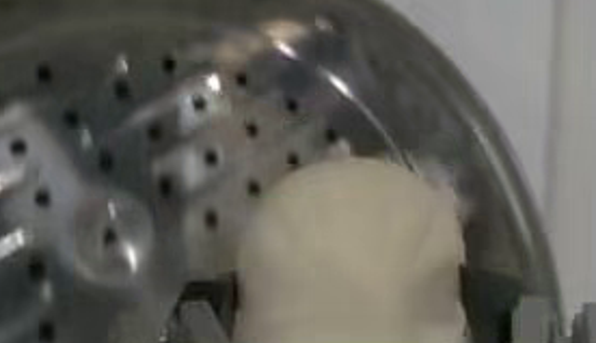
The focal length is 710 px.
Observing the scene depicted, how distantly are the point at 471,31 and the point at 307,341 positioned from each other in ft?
1.392

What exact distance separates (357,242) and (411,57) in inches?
4.08

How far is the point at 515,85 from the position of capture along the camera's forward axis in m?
0.590

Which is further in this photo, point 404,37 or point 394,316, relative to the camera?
point 404,37

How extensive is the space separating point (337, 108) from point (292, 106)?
22 mm

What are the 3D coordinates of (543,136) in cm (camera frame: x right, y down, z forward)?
(20.7, -3.0, 59.4)

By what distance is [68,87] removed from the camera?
308mm

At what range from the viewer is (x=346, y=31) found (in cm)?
30.3

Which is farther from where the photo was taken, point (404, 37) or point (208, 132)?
point (208, 132)

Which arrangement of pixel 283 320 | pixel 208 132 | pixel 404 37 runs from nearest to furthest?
pixel 283 320 < pixel 404 37 < pixel 208 132

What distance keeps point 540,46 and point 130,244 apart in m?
0.435

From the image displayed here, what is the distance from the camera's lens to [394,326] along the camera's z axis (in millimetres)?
221

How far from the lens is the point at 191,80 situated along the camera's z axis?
1.083 ft

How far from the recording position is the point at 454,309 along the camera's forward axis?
23.0cm

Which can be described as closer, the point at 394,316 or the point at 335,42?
the point at 394,316

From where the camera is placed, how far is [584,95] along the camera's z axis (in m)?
0.580

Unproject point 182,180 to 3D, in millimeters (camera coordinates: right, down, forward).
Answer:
(-51, 3, 321)

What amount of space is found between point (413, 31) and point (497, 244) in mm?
101

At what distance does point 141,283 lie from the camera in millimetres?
308

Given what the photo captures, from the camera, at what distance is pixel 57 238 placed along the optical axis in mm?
297

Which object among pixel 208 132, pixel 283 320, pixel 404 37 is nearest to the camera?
pixel 283 320

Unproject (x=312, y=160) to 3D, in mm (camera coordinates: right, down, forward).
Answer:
(7, -6, 345)

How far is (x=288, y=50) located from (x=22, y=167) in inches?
4.99
